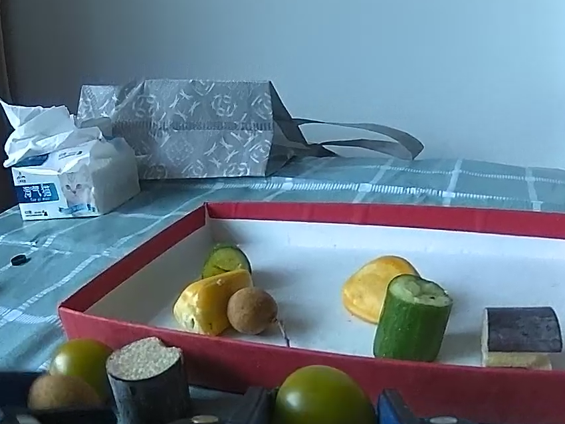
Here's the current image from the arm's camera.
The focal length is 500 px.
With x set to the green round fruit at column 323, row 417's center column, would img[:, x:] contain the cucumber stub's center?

Yes.

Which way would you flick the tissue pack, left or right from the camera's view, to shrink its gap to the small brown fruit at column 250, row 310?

Right.

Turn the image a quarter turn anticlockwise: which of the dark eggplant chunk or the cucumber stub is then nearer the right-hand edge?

The dark eggplant chunk.

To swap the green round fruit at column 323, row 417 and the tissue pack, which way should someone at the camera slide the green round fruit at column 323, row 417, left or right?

Left.

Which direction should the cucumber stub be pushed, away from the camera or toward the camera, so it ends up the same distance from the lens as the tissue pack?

Away from the camera.

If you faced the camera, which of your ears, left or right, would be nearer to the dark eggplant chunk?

Right.

